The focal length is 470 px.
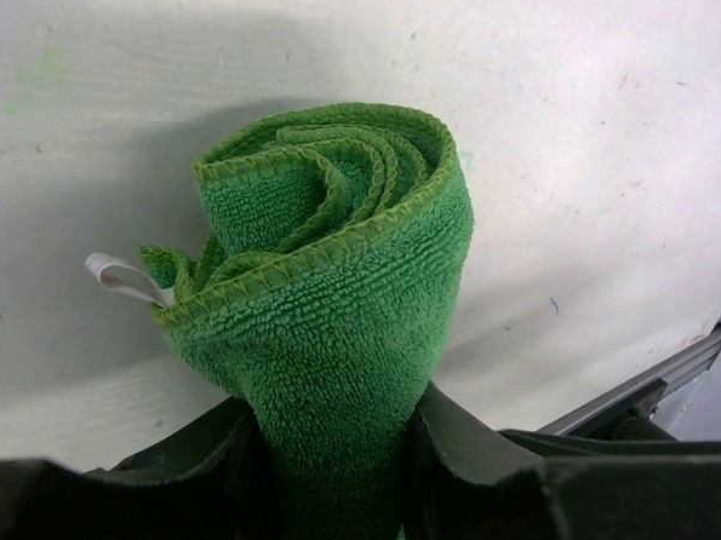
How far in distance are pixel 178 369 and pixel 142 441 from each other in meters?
0.030

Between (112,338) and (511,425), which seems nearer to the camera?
(112,338)

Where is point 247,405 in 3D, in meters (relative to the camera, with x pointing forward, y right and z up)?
(0.099, -0.024, -0.028)

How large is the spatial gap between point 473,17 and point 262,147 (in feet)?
0.296

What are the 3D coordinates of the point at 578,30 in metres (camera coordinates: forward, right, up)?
(0.192, 0.090, 0.098)

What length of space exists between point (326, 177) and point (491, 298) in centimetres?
16.5

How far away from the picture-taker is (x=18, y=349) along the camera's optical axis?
125 mm

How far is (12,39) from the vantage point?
98 millimetres

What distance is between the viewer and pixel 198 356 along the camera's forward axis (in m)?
0.089

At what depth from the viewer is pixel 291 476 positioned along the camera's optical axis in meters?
0.095

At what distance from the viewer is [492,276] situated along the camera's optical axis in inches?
9.38

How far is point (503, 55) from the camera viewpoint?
175 mm

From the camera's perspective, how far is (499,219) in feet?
0.722

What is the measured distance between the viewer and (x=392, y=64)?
15.0cm

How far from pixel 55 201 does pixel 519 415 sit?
0.326m

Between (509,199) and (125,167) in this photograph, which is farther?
(509,199)

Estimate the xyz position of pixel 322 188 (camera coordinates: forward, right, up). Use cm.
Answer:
(10.9, -0.9, 1.9)

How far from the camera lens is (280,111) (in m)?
0.136

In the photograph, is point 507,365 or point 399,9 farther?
point 507,365

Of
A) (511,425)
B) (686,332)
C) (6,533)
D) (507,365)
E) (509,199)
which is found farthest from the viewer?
(686,332)

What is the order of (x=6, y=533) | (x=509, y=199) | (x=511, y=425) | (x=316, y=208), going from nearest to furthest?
(x=6, y=533)
(x=316, y=208)
(x=509, y=199)
(x=511, y=425)

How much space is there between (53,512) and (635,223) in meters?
0.348

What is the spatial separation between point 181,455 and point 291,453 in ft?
0.084
